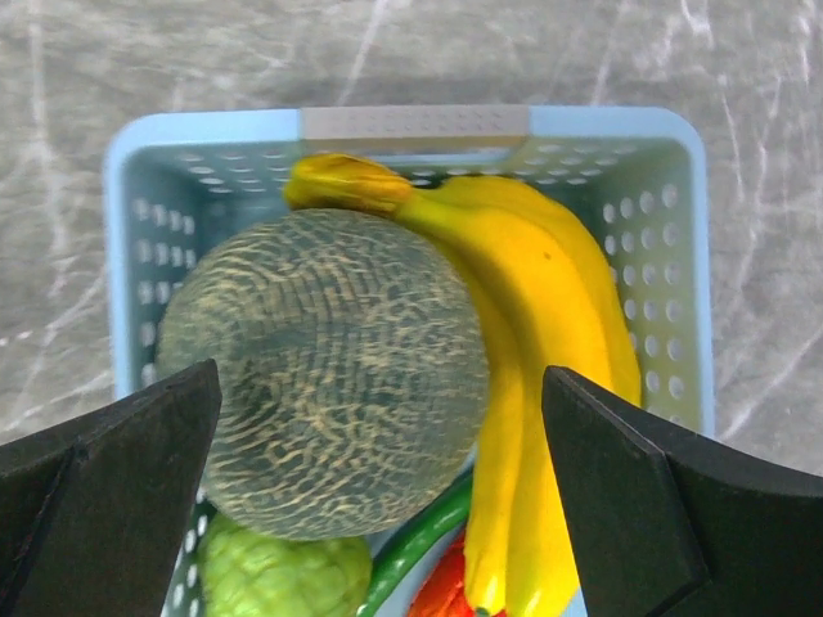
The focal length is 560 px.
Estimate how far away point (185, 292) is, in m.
0.182
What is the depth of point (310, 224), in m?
0.181
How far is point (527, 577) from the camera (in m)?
0.192
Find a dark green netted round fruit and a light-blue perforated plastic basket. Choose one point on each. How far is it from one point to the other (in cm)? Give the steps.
Dark green netted round fruit: pixel (325, 307), depth ≈ 15.8 cm
Light-blue perforated plastic basket: pixel (197, 166), depth ≈ 21.1 cm
Offset in the image plane ≈ 7.8 cm
Depth offset = 21.1 - 15.8 = 5.3 cm
Distance = √(offset in the image plane² + depth offset²) = √(7.8² + 5.3²) = 9.4 cm
